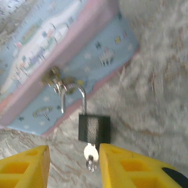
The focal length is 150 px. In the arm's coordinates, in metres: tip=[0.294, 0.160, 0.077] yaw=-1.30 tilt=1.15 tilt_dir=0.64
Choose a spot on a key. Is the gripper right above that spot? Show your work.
Key: pixel (91, 155)
Spot straight below the gripper: (119, 163)
Offset right in the picture ~ -0.025 m
Offset up in the picture ~ 0.009 m
Picture right, in the arm's axes = (cos(yaw), sin(yaw)) = (cos(-1.30), sin(-1.30)) = (0.267, -0.964)
Picture up, in the arm's axes = (-sin(yaw), cos(yaw)) = (0.964, 0.267)
Move = offset right * picture right + offset up * picture up = -0.025 * (0.267, -0.964) + 0.009 * (0.964, 0.267) = (0.002, 0.027) m
New position = tip + move = (0.294, 0.160) + (0.002, 0.027) = (0.296, 0.187) m
Distance to move = sqrt(0.002**2 + 0.027**2) = 0.027 m
Lined up (within 0.02 m)? 0.027 >= 0.02, so no
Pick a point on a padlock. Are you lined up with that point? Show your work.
Padlock: pixel (94, 128)
Spot straight below the gripper: (119, 163)
Offset right in the picture ~ -0.010 m
Offset up in the picture ~ 0.029 m
Picture right, in the arm's axes = (cos(yaw), sin(yaw)) = (cos(-1.30), sin(-1.30)) = (0.267, -0.964)
Picture up, in the arm's axes = (-sin(yaw), cos(yaw)) = (0.964, 0.267)
Move = offset right * picture right + offset up * picture up = -0.010 * (0.267, -0.964) + 0.029 * (0.964, 0.267) = (0.025, 0.017) m
New position = tip + move = (0.294, 0.160) + (0.025, 0.017) = (0.319, 0.177) m
Distance to move = sqrt(0.025**2 + 0.017**2) = 0.030 m
Lined up (within 0.02 m)? 0.030 >= 0.02, so no
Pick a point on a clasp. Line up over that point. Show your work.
Clasp: pixel (54, 80)
Spot straight below the gripper: (119, 163)
Offset right in the picture ~ -0.022 m
Offset up in the picture ~ 0.066 m
Picture right, in the arm's axes = (cos(yaw), sin(yaw)) = (cos(-1.30), sin(-1.30)) = (0.267, -0.964)
Picture up, in the arm's axes = (-sin(yaw), cos(yaw)) = (0.964, 0.267)
Move = offset right * picture right + offset up * picture up = -0.022 * (0.267, -0.964) + 0.066 * (0.964, 0.267) = (0.058, 0.039) m
New position = tip + move = (0.294, 0.160) + (0.058, 0.039) = (0.352, 0.199) m
Distance to move = sqrt(0.058**2 + 0.039**2) = 0.070 m
Lined up before moving (within 0.02 m)? 0.070 >= 0.02, so no
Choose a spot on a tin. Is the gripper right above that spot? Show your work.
Tin: pixel (64, 51)
Spot straight below the gripper: (119, 163)
Offset right in the picture ~ 0.000 m
Offset up in the picture ~ 0.080 m
Picture right, in the arm's axes = (cos(yaw), sin(yaw)) = (cos(-1.30), sin(-1.30)) = (0.267, -0.964)
Picture up, in the arm's axes = (-sin(yaw), cos(yaw)) = (0.964, 0.267)
Move = offset right * picture right + offset up * picture up = 0.000 * (0.267, -0.964) + 0.080 * (0.964, 0.267) = (0.077, 0.021) m
New position = tip + move = (0.294, 0.160) + (0.077, 0.021) = (0.371, 0.181) m
Distance to move = sqrt(0.077**2 + 0.021**2) = 0.080 m
Lined up (within 0.02 m)? 0.080 >= 0.02, so no
